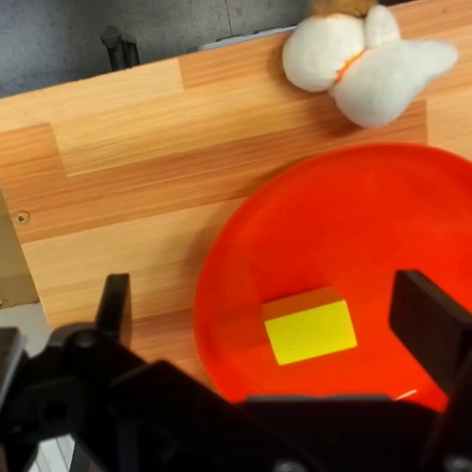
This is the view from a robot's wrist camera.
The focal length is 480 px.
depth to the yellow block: 24 centimeters
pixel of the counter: <130, 150>
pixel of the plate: <372, 216>
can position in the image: no can visible
